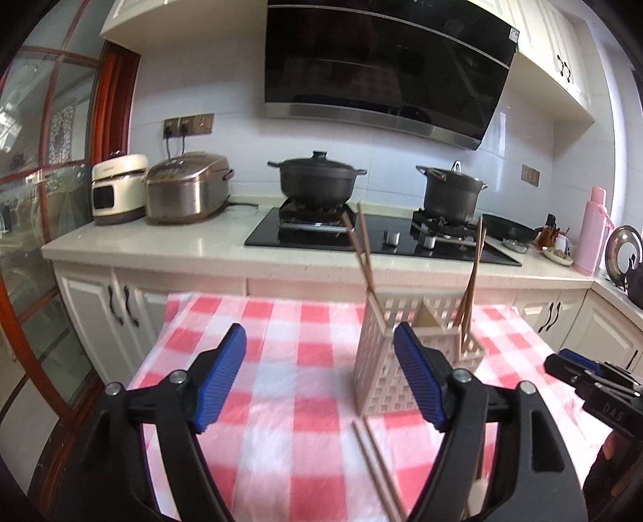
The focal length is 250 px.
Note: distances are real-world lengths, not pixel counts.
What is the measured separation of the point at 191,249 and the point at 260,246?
0.511 feet

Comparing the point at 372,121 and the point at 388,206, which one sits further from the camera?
the point at 388,206

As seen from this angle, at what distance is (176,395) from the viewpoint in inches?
2.46

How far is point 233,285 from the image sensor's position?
498 mm

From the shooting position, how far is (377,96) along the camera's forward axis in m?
0.71

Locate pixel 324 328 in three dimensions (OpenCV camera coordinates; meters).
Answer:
(0.008, 0.115, 0.439)

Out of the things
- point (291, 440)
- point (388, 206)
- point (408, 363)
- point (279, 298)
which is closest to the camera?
point (408, 363)

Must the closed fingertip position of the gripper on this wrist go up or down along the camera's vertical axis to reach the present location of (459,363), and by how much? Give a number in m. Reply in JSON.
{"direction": "down", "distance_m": 0.076}

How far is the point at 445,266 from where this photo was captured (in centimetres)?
51.9

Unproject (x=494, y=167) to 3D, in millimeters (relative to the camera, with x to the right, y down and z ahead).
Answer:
(878, -488, 951)

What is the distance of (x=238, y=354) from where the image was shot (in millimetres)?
108

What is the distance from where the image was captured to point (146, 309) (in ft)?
1.72

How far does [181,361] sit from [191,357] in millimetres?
19

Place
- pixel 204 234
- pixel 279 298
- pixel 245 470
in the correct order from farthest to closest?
pixel 204 234 → pixel 279 298 → pixel 245 470

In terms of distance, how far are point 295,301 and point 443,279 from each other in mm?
322

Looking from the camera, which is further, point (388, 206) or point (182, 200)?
point (388, 206)

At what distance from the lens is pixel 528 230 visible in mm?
837

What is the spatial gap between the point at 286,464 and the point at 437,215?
0.76 meters

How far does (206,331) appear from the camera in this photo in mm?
392

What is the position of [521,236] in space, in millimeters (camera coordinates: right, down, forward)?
(875, -123, 816)

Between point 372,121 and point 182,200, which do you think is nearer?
point 182,200

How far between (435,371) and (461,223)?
2.489 ft

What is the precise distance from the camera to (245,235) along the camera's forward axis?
59.9 centimetres

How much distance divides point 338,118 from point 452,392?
0.94 metres

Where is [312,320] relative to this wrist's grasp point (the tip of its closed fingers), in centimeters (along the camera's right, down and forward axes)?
(-1.6, 7.0, 32.9)

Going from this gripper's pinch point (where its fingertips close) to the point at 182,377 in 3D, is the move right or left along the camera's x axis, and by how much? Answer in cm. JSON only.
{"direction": "left", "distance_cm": 4.9}

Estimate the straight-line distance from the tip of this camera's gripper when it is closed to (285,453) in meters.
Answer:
0.19
